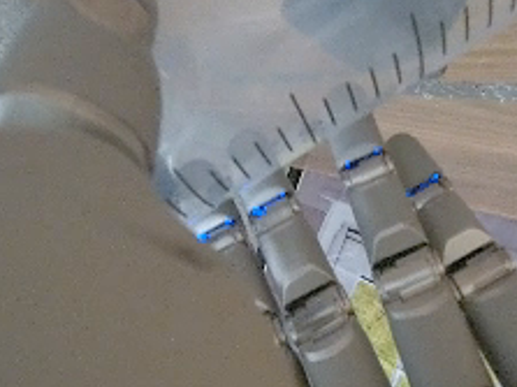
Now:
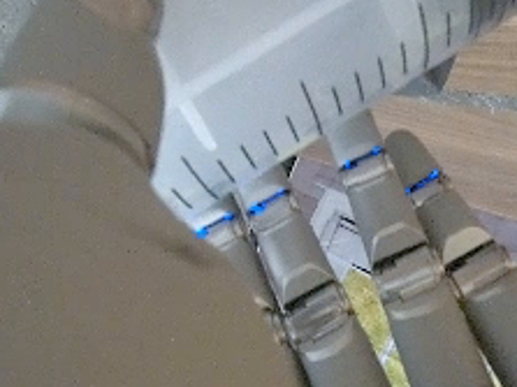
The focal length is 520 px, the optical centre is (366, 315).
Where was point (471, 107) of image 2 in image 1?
[479, 100]
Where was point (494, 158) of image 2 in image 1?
[506, 156]
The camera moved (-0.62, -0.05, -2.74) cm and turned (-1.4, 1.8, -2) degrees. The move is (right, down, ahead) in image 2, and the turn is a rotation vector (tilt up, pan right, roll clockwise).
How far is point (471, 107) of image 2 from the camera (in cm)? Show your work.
In image 1: (479, 100)
Lens distortion: small, but non-square pixels can throw off triangulation
Depth ≈ 37.1 cm
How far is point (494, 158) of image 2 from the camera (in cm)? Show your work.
In image 1: (506, 156)
Lens distortion: small, but non-square pixels can throw off triangulation
Depth ≈ 44.1 cm
